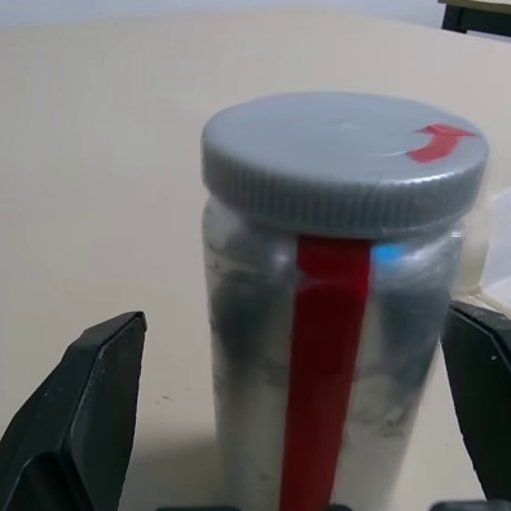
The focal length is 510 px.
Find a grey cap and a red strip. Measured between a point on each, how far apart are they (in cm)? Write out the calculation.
Grey cap: at (326, 163), depth ≈ 7.7 cm
Red strip: at (329, 303), depth ≈ 8.3 cm
Gap in the image plane ≈ 2.1 cm
Depth gap = 8.3 - 7.7 = 0.6 cm
Straight-line distance = √(gap in the image plane² + depth gap²) = √(2.1² + 0.6²) = 2.2 cm
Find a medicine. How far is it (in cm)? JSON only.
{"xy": [344, 193], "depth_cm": 7.4}
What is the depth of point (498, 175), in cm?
35.3
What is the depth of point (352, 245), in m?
0.079
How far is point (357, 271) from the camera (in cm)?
8.0
